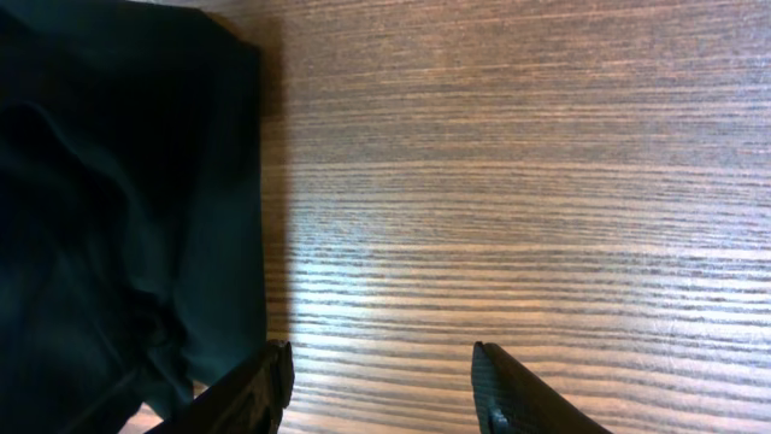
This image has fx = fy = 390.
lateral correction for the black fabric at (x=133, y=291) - Left 12.6 cm.
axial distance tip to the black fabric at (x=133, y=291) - 8.9 cm.
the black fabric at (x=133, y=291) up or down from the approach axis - Down.
